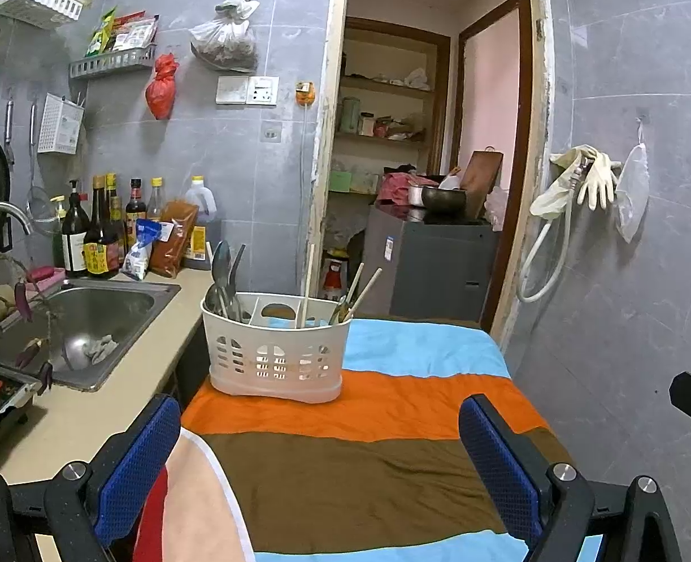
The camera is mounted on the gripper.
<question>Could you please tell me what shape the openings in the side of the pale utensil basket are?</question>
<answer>They are mostly small, elongated slots, some with rounded edges.</answer>
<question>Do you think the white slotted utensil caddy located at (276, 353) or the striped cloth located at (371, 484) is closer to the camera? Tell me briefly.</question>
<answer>The nearer one is the striped cloth.</answer>
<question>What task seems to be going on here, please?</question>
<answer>The robot or hand-held gripper seems to be handling or sorting kitchen utensils, though nothing is clearly being gripped yet.</answer>
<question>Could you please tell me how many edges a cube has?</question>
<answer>Twelve edges.</answer>
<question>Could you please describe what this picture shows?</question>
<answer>It shows a kitchen with grey tiled walls, a sink and bottles on the left, a pale basket of utensils on a colourful striped cloth, an open doorway behind, and two gripper fingers at the lower edges.</answer>
